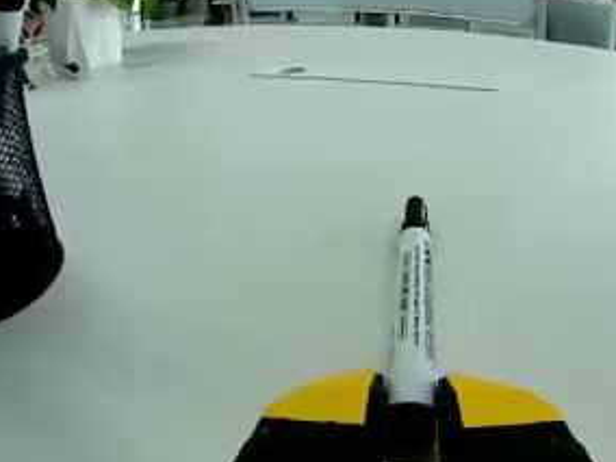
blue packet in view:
No
